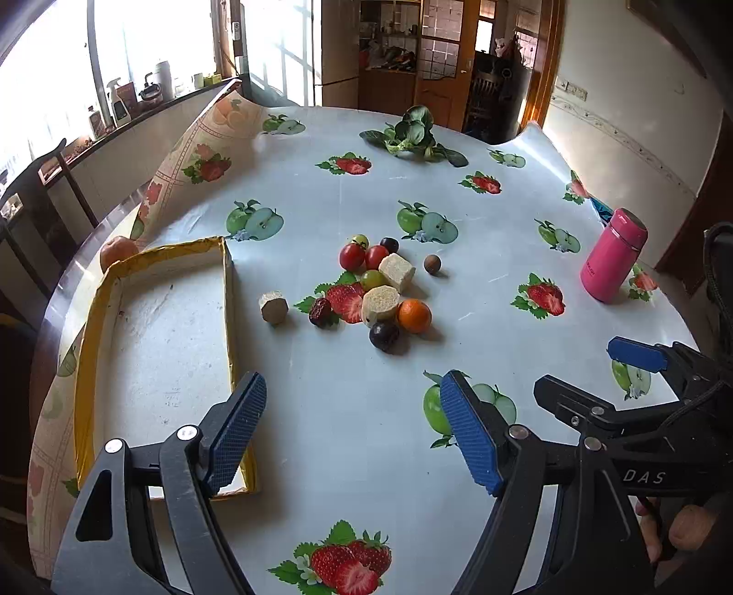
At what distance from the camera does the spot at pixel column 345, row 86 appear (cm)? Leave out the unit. 142.9
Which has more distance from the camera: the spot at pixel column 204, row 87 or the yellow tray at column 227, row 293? spot at pixel column 204, row 87
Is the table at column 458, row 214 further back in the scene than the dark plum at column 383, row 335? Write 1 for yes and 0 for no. 1
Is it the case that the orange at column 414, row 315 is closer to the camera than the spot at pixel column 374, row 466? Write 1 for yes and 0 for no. 0
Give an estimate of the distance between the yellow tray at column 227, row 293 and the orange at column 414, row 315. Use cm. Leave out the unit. 19.0
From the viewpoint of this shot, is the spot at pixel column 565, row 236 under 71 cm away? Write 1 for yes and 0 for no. 1
